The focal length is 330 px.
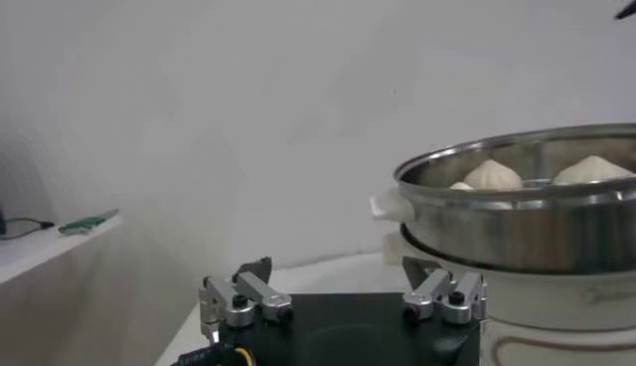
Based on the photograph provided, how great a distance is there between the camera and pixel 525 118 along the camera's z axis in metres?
0.651

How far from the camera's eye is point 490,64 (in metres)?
0.630

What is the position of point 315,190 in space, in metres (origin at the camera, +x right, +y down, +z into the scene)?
(-0.012, 0.009, 0.697)

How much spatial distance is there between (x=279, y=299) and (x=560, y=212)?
0.717 ft

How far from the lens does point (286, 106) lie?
662 mm

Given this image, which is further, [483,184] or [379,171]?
[379,171]

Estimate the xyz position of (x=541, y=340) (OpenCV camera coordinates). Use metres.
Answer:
(0.190, 0.133, 0.279)

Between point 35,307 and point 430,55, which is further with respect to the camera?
point 35,307

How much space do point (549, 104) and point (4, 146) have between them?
114.4cm

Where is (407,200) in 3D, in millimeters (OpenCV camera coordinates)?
(93, 15, 349)

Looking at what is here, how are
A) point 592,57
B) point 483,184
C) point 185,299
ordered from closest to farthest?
point 483,184 → point 592,57 → point 185,299

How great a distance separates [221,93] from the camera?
0.661m

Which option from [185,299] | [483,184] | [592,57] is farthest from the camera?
[185,299]

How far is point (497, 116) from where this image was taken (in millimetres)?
651

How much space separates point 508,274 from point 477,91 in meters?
0.478

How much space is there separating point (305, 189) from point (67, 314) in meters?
0.661

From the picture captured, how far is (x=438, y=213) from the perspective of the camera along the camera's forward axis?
30.9cm

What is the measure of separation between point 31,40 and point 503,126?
3.170 ft

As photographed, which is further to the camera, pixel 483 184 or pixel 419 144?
pixel 419 144

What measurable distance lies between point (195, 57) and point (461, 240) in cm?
60.0

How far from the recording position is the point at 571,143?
43.4 cm

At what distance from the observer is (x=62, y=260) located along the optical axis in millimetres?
751

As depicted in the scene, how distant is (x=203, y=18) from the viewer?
0.632m
